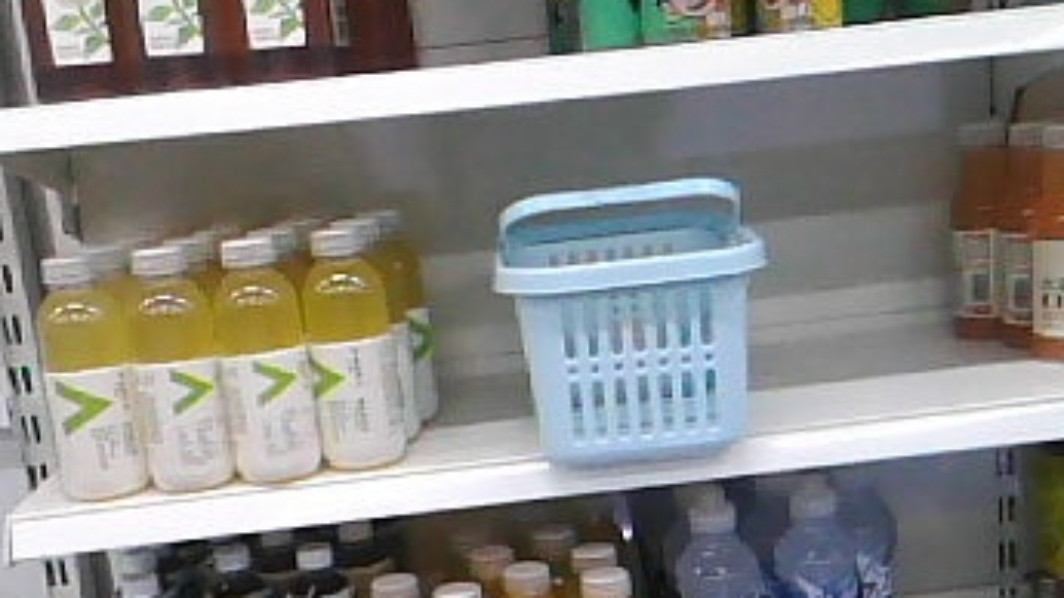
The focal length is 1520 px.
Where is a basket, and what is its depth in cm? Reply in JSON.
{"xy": [630, 325], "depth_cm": 107.7}
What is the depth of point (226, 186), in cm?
143.0
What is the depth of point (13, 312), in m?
1.414
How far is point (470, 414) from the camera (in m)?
1.308
